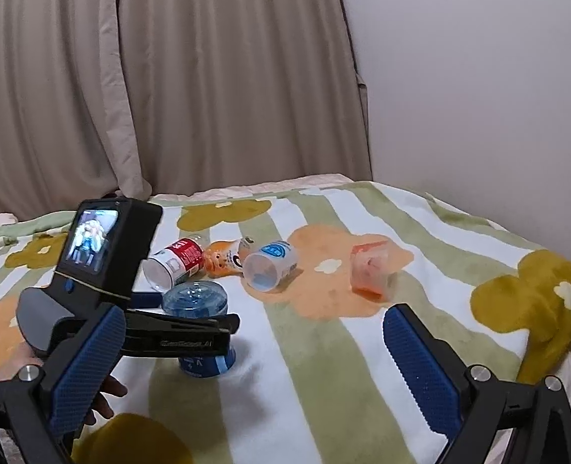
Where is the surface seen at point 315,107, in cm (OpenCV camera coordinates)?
(13.0, -50.4, 118.9)

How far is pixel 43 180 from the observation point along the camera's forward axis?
0.975 meters

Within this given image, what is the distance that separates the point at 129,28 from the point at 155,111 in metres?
0.350

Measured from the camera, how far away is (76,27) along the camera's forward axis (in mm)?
736

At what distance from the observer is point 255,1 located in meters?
0.967

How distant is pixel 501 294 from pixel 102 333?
383 millimetres

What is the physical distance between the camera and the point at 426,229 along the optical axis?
50.2cm

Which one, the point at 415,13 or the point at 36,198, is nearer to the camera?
the point at 415,13

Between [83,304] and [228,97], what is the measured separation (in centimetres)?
107.2

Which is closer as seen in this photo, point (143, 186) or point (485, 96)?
point (485, 96)

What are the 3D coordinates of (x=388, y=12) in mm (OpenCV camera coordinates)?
(392, -766, 854)

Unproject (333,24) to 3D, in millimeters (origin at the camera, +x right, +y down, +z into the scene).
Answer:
(230, -891, 1113)

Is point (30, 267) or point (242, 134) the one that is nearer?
point (30, 267)

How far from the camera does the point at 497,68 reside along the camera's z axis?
21.34 inches

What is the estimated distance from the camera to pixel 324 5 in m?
1.083

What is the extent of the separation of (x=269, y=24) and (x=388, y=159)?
71.2 cm

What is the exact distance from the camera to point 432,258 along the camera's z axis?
41.5cm

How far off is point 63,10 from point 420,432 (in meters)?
1.469

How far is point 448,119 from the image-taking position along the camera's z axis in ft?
2.541

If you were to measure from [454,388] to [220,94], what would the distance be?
1.153 m

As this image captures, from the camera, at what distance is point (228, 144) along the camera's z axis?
3.677ft

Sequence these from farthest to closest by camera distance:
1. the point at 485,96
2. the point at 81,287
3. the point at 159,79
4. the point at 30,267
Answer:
the point at 159,79 > the point at 485,96 > the point at 30,267 > the point at 81,287

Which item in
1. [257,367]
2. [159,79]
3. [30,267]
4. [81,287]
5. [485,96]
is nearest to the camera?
[81,287]
